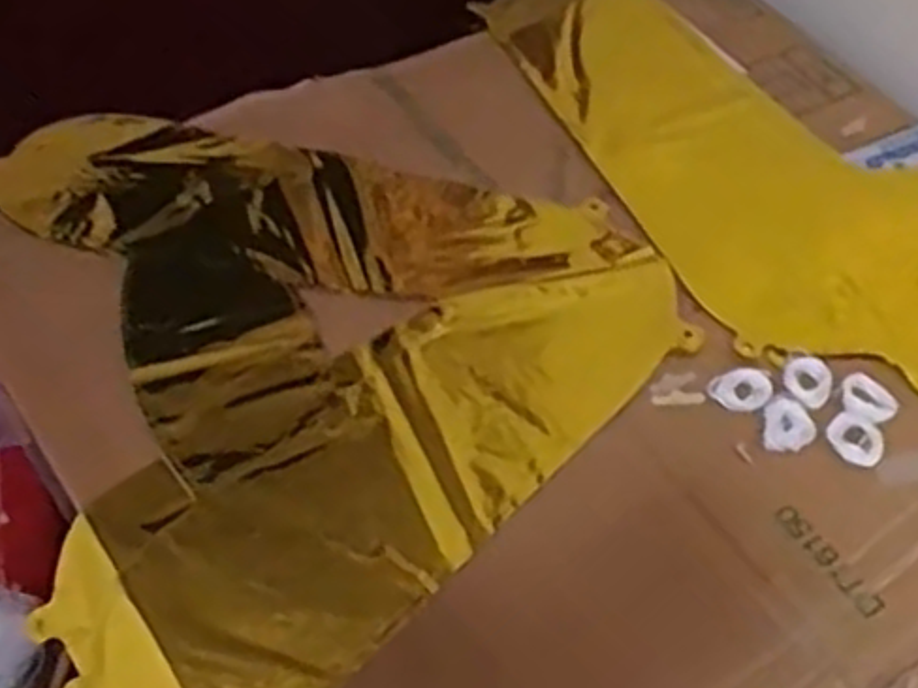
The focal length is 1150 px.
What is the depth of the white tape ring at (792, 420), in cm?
56.8
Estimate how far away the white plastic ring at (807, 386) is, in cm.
58.7
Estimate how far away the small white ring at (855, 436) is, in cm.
56.8
